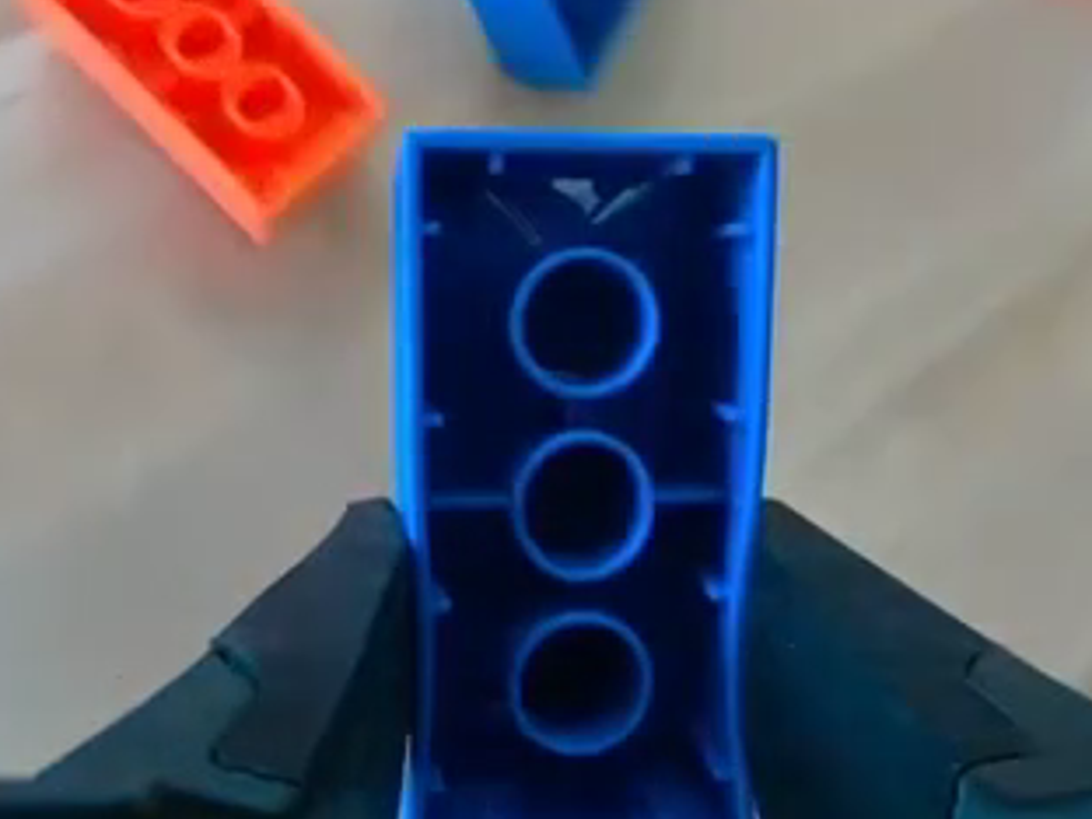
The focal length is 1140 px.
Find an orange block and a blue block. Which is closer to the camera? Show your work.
Orange block: pixel (152, 5), depth ≈ 21.4 cm
Blue block: pixel (586, 239), depth ≈ 10.4 cm
Compare the depths: 10.4 < 21.4
Answer: blue block
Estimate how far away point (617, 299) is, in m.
0.10
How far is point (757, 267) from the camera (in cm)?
10.0
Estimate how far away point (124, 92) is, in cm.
21.2
